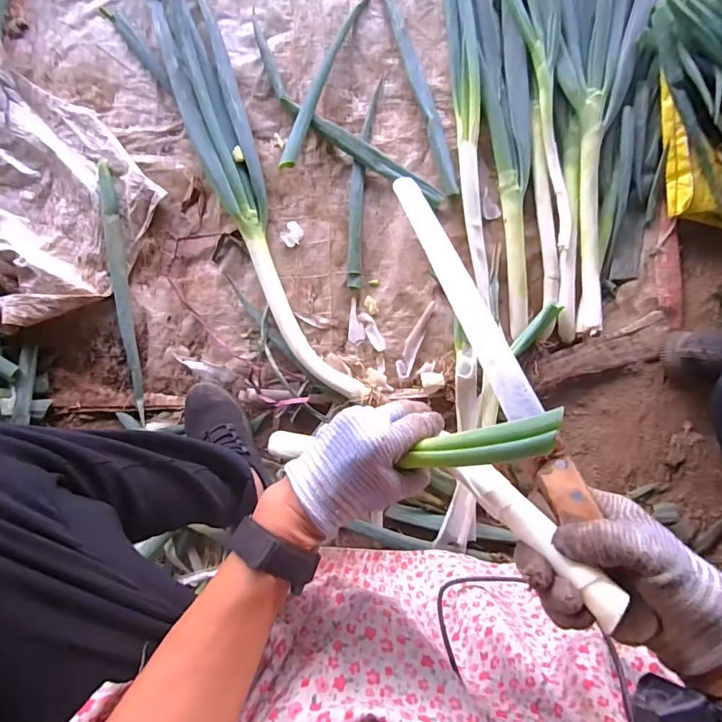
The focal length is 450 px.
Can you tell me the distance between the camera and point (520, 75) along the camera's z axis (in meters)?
0.732

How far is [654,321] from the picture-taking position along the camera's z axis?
70.4cm

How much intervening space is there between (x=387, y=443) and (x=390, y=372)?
41.1cm

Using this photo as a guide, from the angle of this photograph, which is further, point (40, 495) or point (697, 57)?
point (697, 57)

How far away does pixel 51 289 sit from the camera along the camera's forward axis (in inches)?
27.63

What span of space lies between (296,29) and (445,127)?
329 millimetres

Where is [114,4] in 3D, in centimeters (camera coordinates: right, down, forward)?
(-45.8, -66.3, 80.0)

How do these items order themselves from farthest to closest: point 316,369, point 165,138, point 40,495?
1. point 165,138
2. point 316,369
3. point 40,495

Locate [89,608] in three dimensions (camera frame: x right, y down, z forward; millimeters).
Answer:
(-178, 161, 293)

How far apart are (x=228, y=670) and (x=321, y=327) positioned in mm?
507

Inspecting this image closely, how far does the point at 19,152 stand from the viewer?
2.501ft

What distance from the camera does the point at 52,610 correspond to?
283 mm

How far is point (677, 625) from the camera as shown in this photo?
269 mm

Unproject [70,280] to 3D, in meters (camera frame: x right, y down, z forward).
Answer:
(-0.480, -0.134, 0.723)

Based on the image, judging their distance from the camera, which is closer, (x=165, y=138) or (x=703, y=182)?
(x=703, y=182)

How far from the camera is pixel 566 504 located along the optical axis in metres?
0.311

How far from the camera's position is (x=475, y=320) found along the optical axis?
1.330 ft

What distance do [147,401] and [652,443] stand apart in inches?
31.10

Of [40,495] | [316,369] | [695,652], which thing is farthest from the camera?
[316,369]

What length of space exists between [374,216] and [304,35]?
0.367m

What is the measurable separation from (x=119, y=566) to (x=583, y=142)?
2.682 ft

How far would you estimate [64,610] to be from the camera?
0.286 m

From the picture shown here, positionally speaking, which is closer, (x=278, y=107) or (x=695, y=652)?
(x=695, y=652)
